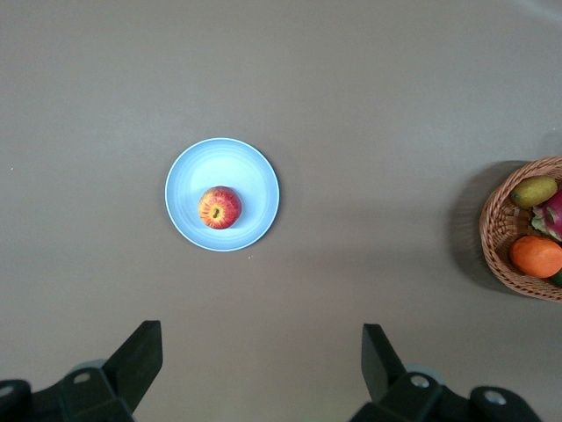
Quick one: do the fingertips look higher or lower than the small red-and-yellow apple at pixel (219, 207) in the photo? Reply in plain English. In the photo, the fingertips appear lower than the small red-and-yellow apple at pixel (219, 207).
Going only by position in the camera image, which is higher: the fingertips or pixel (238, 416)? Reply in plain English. In the camera image, the fingertips appear higher than pixel (238, 416).
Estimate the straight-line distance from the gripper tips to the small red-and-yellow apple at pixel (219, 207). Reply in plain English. The gap from the gripper tips to the small red-and-yellow apple at pixel (219, 207) is around 415 mm.
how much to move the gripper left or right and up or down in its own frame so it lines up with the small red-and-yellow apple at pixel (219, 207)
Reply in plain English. In the tool frame, pointing the fingers straight at the small red-and-yellow apple at pixel (219, 207) calls for a shift of 95 mm to the left and 40 mm up.
